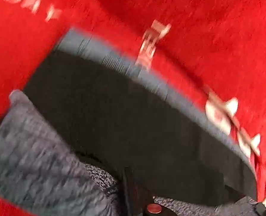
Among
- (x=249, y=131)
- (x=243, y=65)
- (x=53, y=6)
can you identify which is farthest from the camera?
(x=249, y=131)

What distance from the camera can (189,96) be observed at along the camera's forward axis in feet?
1.273

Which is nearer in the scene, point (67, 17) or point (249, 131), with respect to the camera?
point (67, 17)

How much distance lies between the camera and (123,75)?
0.282 metres

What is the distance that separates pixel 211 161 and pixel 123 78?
0.240 meters

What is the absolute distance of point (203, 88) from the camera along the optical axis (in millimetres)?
411

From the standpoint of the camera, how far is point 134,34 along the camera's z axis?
359 mm

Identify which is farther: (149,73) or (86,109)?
(149,73)

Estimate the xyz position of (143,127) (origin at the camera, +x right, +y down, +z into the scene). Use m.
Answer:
(0.016, 0.029, 0.267)

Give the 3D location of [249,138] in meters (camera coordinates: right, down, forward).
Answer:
(0.363, 0.083, 0.482)

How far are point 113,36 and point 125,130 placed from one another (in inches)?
7.45

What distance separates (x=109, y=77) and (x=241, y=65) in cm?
29.2

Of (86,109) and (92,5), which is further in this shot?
(92,5)

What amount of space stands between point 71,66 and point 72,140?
104mm

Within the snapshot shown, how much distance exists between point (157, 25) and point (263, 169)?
2.457 ft

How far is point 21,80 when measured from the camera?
0.220 m

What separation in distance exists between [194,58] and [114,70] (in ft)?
0.603

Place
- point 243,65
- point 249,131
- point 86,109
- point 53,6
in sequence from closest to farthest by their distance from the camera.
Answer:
point 86,109 < point 53,6 < point 243,65 < point 249,131

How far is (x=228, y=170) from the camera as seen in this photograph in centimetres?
37.7

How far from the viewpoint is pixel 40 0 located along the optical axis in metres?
0.264

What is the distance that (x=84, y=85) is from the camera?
0.779ft

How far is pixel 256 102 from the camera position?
0.409 m

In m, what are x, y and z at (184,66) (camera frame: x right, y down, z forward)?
(0.112, -0.091, 0.385)
